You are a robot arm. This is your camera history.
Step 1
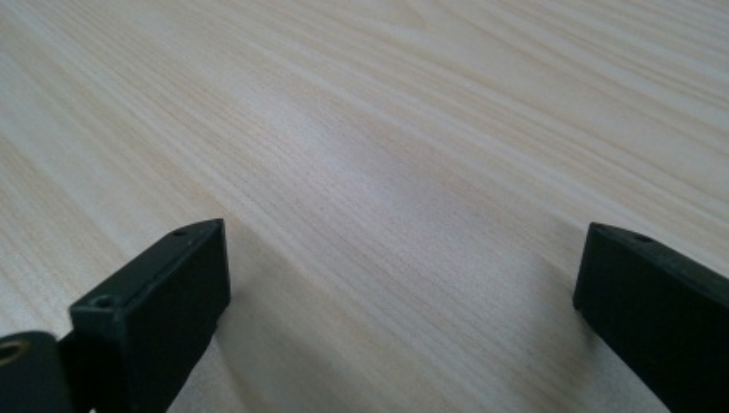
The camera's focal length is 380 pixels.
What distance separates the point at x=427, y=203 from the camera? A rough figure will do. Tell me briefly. About 11 centimeters.
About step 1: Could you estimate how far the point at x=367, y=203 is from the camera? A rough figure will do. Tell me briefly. The camera is 11 centimeters from the point at x=367, y=203.
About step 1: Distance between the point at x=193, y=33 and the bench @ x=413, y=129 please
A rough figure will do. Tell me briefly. Best guess: 10 centimeters.
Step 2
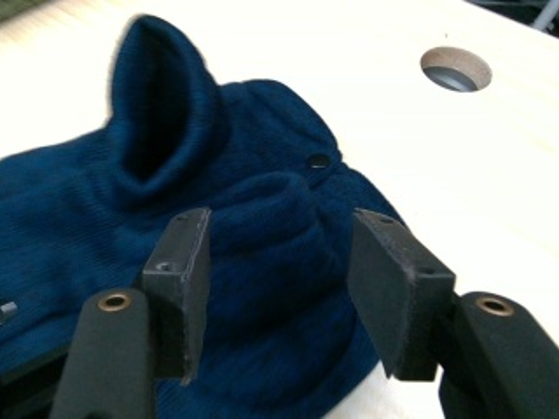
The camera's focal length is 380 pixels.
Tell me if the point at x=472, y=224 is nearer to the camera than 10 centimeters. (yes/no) No.
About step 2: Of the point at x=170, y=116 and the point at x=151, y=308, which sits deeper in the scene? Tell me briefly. Farther: the point at x=170, y=116
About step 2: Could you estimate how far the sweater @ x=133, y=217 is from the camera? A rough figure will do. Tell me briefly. Close to 18 centimeters.
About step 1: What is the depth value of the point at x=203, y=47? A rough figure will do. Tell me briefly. 14 centimeters or so.
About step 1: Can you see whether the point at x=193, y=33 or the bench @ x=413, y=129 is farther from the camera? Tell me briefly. That would be the point at x=193, y=33.
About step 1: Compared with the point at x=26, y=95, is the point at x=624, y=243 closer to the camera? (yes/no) Yes.
